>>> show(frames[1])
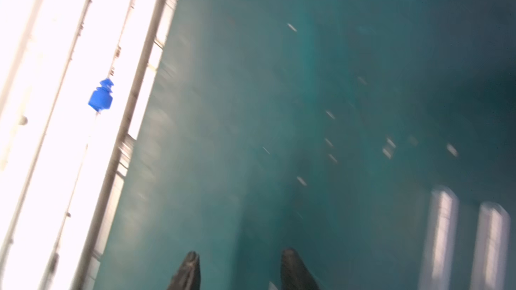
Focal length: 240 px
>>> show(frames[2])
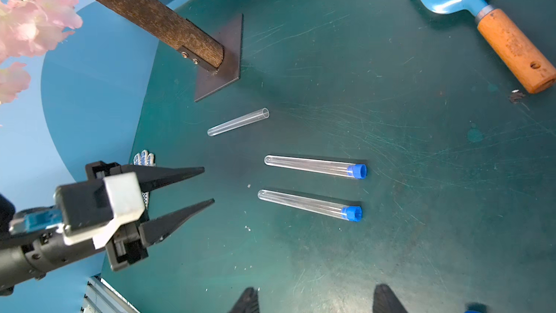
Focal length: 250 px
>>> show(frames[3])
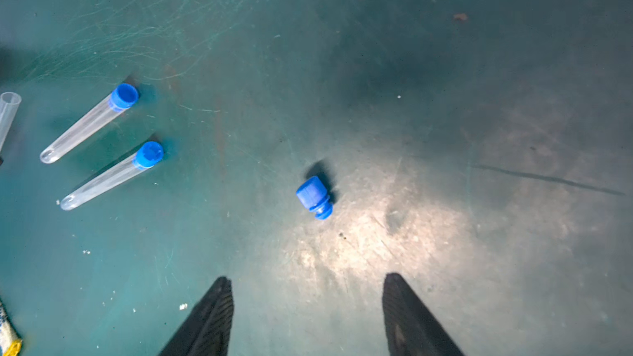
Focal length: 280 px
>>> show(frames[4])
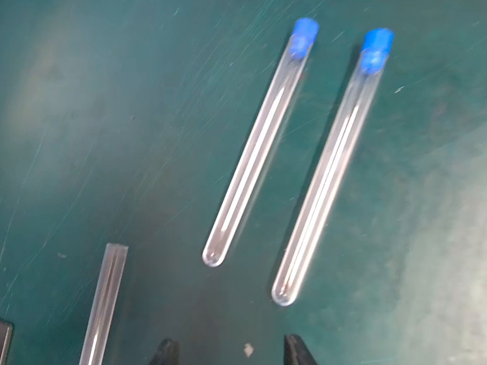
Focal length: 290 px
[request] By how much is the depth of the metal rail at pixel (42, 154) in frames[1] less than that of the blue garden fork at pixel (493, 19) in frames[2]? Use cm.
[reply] 6.7 centimeters
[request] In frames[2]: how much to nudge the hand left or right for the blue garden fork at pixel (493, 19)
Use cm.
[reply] 16.7 centimeters to the right
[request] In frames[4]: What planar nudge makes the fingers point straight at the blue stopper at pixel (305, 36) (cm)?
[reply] 5.0 centimeters to the right and 7.7 centimeters up
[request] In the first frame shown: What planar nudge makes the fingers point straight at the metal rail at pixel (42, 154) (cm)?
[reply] 13.3 centimeters to the left and 0.3 centimeters up
